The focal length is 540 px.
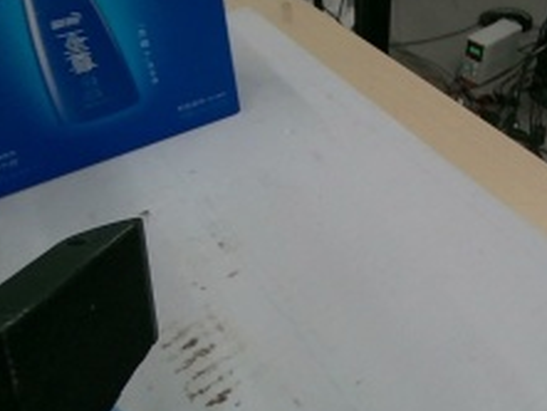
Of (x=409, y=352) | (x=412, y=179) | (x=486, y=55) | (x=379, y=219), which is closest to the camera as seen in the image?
(x=409, y=352)

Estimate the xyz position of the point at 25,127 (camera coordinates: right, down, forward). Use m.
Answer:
(-0.192, -0.062, 0.463)

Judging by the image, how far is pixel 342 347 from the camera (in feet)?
1.15

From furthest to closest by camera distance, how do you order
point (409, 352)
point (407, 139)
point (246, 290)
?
point (407, 139), point (246, 290), point (409, 352)

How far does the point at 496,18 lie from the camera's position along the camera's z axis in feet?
6.70

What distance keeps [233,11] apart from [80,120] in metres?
0.32

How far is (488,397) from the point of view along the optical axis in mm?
310

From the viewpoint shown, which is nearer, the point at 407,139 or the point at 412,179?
the point at 412,179

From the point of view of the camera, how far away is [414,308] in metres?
0.36

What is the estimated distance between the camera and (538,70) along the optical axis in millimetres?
1588

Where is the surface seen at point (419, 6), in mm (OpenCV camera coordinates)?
(625, -854, 2227)

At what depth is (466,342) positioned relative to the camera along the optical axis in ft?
1.11

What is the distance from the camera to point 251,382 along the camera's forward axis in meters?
0.34

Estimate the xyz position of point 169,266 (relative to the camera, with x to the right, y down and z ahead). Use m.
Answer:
(-0.075, 0.045, 0.418)

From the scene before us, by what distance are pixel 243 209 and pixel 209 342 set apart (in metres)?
0.12

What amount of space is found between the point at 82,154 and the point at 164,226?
4.44 inches

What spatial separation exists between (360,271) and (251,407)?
0.12 metres

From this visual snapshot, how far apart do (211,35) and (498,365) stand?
0.36m

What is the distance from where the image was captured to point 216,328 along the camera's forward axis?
373mm

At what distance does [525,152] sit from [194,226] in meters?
0.32

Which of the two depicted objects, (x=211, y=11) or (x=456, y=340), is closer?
(x=456, y=340)

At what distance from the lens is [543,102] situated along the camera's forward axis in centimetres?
160.9

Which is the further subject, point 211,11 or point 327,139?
point 327,139
